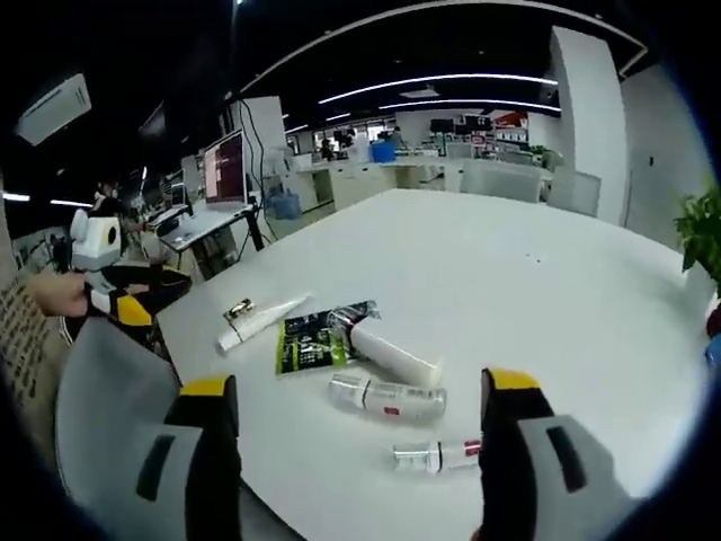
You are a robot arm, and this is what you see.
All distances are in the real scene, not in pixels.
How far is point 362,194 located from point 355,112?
About 357 cm.
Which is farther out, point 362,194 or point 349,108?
Point 349,108.
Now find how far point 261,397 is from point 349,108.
About 619 cm.
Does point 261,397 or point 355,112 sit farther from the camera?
Point 355,112.
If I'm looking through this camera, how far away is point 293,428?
About 21 cm.
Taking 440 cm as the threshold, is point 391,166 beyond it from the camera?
No.
